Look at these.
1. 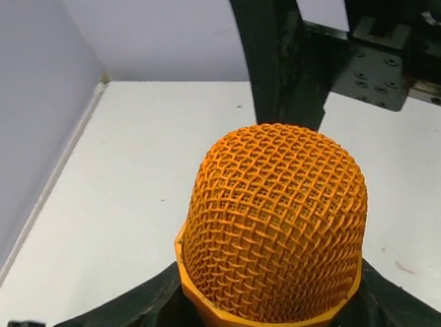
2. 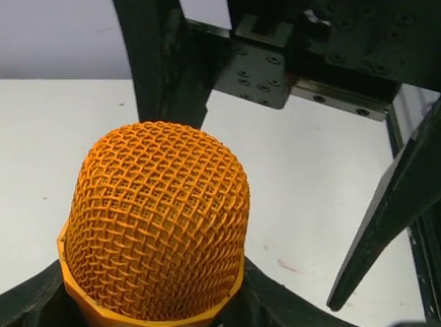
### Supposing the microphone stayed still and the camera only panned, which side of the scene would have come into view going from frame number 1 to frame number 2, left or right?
Right

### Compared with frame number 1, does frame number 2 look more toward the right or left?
Right

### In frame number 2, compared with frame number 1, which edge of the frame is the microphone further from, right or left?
Right

